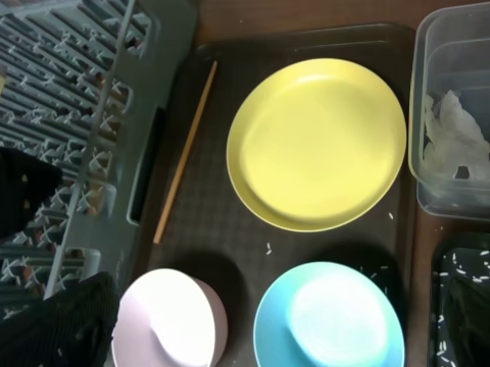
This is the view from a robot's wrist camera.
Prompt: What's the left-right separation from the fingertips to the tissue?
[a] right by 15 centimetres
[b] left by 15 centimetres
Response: a

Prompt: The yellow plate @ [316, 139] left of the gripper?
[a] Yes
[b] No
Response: b

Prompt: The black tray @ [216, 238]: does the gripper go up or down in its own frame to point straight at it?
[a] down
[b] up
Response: a

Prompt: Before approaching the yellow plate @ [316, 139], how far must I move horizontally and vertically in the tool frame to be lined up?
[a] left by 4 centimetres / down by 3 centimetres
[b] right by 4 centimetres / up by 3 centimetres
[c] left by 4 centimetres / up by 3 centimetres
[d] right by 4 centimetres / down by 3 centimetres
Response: d

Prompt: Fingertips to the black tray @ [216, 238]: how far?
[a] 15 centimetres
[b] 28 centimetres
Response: b

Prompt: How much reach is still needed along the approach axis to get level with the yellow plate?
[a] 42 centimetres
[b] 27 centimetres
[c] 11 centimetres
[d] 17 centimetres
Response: b

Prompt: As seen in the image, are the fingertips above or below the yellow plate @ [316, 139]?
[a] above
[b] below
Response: b

